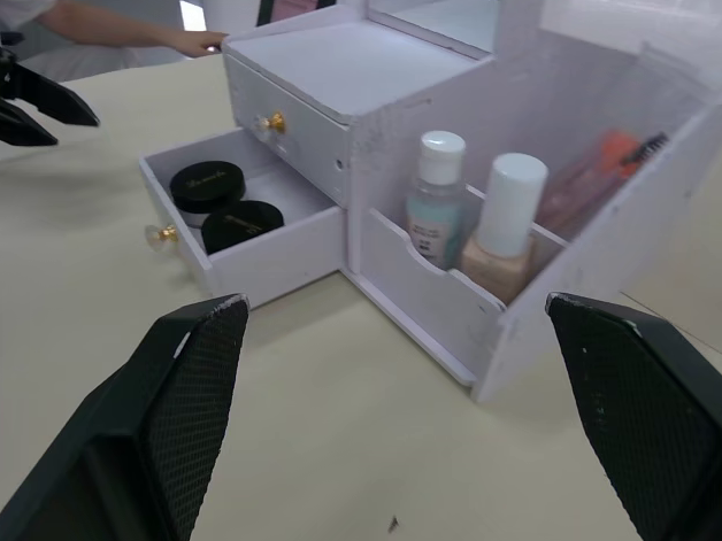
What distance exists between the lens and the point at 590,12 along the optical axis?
272 mm

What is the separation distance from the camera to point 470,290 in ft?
0.713

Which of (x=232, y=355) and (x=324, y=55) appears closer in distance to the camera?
(x=232, y=355)

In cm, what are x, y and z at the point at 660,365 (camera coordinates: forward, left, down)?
(6.7, -4.4, 1.4)

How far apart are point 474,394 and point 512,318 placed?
61 mm

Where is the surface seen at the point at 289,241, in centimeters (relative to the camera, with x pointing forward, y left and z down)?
(26.7, 4.2, -1.7)

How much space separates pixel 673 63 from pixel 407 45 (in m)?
0.162

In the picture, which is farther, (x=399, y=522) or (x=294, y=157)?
(x=294, y=157)

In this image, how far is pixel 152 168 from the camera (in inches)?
12.90

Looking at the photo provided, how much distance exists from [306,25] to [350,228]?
183 millimetres

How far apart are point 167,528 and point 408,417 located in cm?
18.7

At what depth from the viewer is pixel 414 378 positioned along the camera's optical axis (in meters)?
0.256

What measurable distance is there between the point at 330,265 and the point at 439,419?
121 mm

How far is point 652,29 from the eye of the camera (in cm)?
25.3

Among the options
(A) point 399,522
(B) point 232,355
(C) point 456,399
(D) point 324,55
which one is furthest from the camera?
(D) point 324,55

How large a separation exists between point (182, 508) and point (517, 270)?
0.186 meters

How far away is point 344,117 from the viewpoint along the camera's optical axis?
234 millimetres

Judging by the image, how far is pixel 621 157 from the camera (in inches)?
9.11

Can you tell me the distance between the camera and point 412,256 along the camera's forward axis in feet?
0.810

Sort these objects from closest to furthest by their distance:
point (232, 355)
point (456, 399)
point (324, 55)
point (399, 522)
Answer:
point (232, 355), point (399, 522), point (456, 399), point (324, 55)

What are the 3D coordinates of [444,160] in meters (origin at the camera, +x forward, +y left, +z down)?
(0.223, -0.041, -0.054)

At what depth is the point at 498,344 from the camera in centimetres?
21.2

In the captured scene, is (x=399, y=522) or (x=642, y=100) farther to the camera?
(x=642, y=100)
